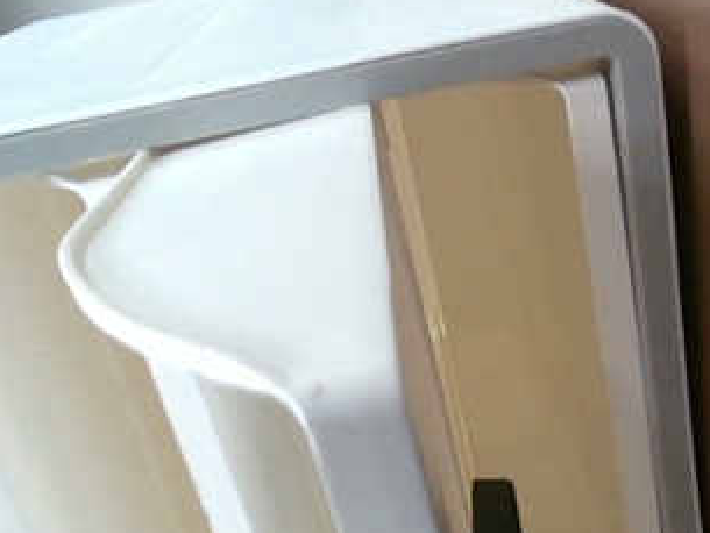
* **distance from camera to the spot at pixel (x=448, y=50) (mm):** 237
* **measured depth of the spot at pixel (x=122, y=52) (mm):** 349
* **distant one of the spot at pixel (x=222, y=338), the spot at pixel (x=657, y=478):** spot at pixel (x=657, y=478)
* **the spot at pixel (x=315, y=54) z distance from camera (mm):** 258
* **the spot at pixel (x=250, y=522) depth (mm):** 294
